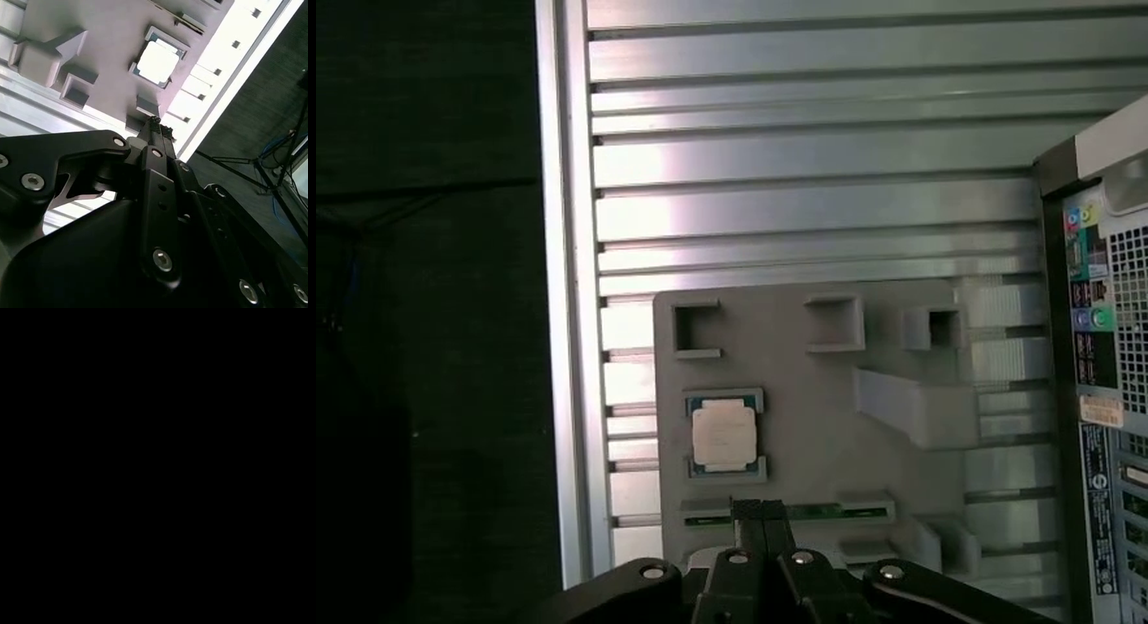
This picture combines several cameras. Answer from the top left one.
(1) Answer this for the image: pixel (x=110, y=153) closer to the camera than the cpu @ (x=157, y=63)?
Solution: yes
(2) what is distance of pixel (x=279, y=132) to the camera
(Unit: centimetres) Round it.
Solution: That's 136 centimetres.
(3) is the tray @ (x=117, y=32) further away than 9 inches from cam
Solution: yes
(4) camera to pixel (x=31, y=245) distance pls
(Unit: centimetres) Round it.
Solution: 6 centimetres.
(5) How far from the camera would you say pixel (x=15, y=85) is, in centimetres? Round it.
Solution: 35 centimetres from the camera.
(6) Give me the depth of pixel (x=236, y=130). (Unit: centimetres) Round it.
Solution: About 135 centimetres.
